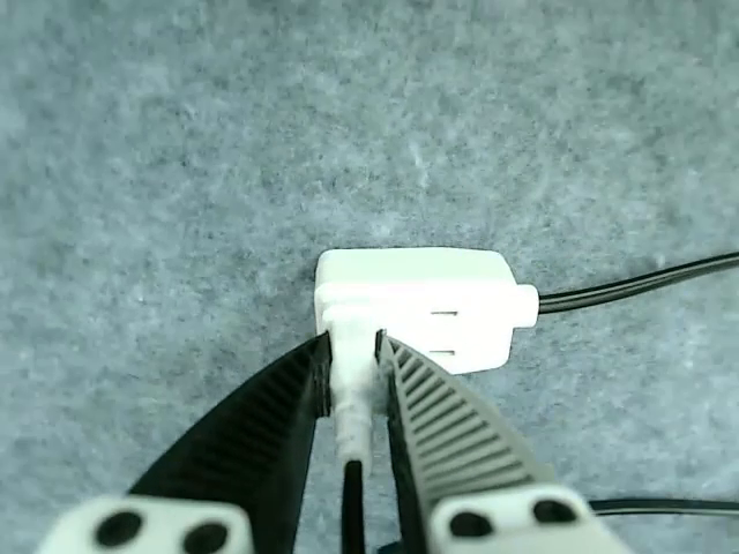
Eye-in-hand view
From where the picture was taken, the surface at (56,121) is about 121 millimeters away.
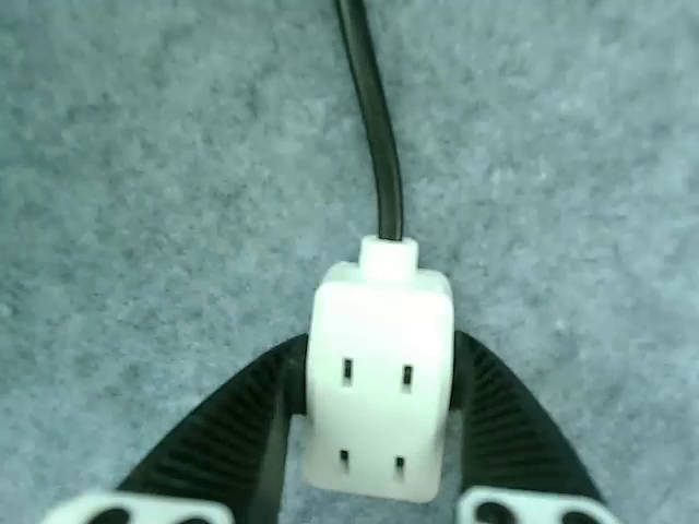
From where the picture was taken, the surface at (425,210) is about 108 millimeters away.
